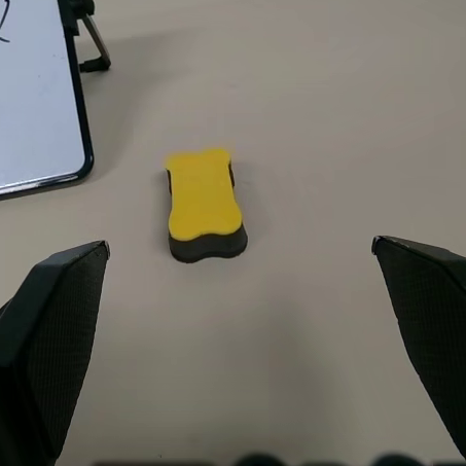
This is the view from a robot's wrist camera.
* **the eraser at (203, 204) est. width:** 3.1 centimeters
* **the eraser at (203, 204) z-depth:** 18.7 centimeters
